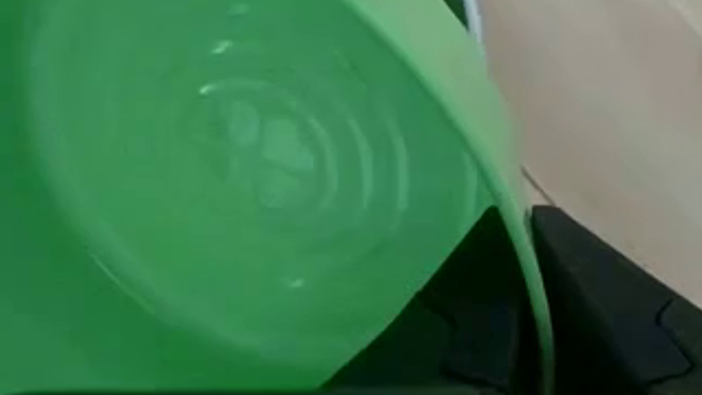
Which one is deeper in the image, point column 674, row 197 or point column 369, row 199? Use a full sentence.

Seen from the camera, of point column 369, row 199 and point column 674, row 197 the further one is point column 674, row 197.

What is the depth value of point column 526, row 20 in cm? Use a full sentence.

Point column 526, row 20 has a depth from the camera of 28.5 centimeters.

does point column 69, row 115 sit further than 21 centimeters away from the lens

No

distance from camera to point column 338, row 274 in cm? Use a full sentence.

The distance between the lens and point column 338, row 274 is 14.3 centimeters.

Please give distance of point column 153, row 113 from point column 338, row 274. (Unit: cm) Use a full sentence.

The Euclidean distance from point column 153, row 113 to point column 338, row 274 measures 4.6 centimeters.

